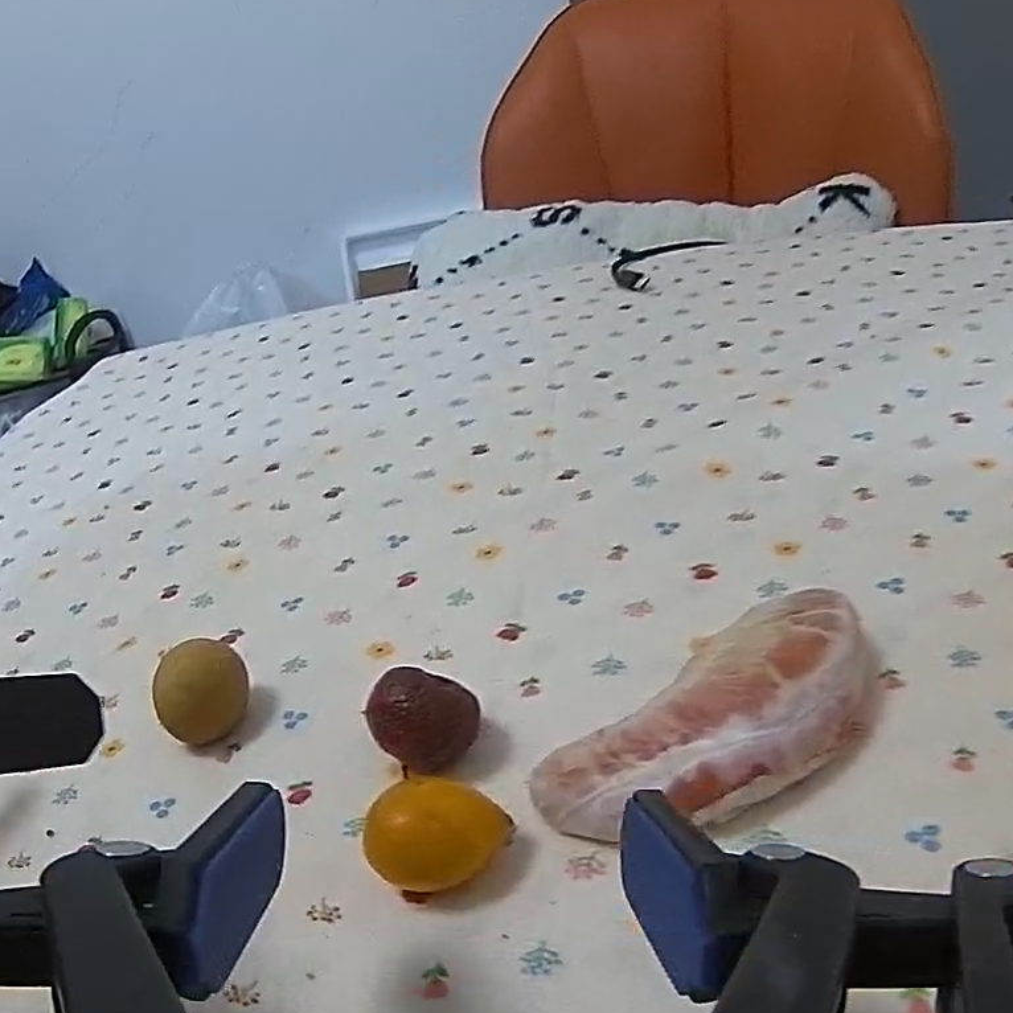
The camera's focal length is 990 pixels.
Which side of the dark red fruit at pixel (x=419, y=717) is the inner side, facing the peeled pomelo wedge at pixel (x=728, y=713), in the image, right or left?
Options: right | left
right
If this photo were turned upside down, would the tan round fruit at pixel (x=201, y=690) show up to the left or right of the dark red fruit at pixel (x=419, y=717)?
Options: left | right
right
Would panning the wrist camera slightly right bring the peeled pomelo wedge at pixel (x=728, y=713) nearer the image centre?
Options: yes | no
yes
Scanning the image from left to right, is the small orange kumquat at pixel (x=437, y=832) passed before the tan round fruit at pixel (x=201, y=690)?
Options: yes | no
no
